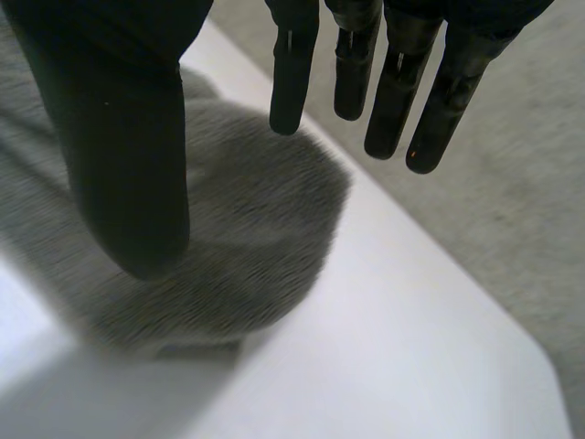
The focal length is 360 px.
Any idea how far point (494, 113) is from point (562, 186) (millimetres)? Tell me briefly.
Approximately 151 mm.
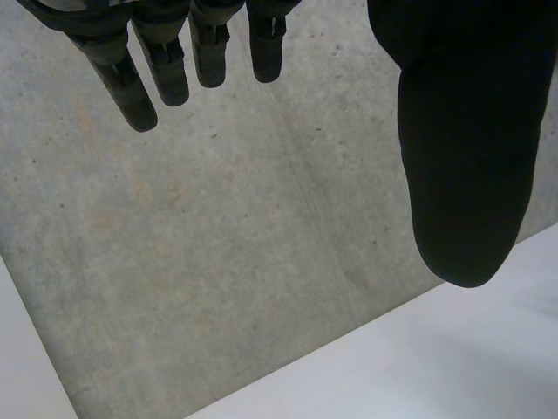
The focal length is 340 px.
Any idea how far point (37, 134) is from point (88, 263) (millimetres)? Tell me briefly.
Approximately 251 mm.
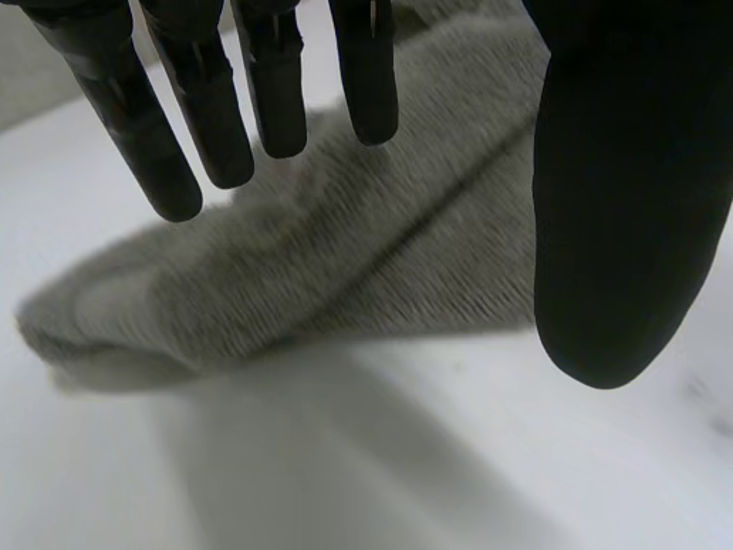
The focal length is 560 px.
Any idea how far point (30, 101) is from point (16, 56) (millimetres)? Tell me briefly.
Approximately 46 mm.
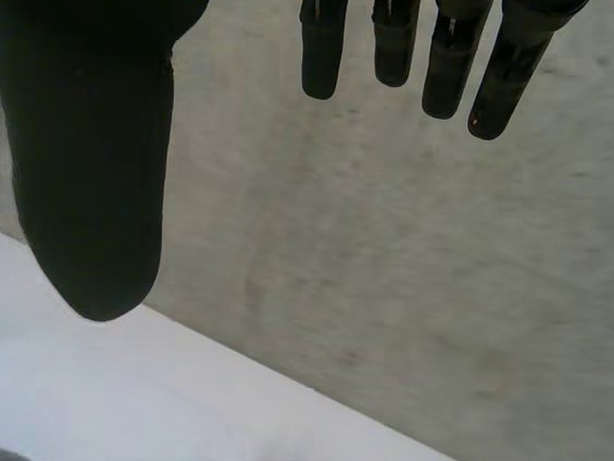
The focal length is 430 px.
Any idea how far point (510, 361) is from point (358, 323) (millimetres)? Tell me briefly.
Approximately 222 mm.
